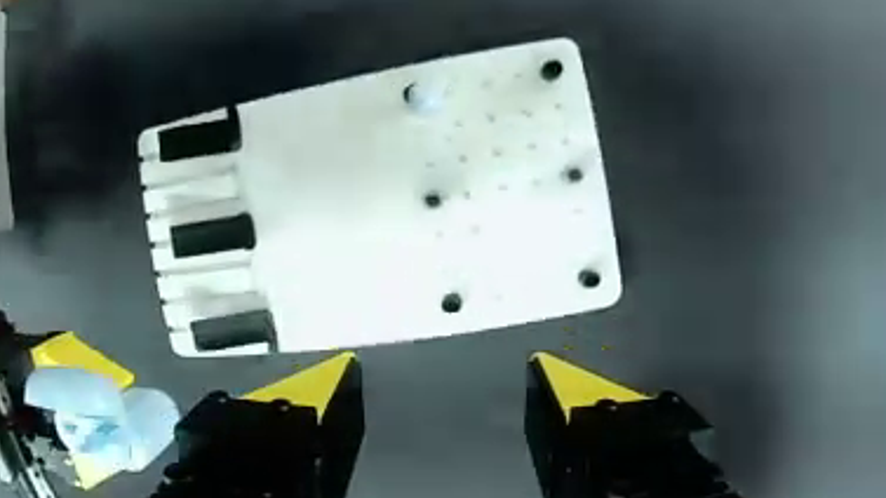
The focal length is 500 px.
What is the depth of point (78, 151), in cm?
30.4
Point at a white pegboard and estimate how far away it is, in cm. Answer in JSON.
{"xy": [424, 200], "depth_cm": 27.8}
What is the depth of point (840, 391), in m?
0.28
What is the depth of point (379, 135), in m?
0.29
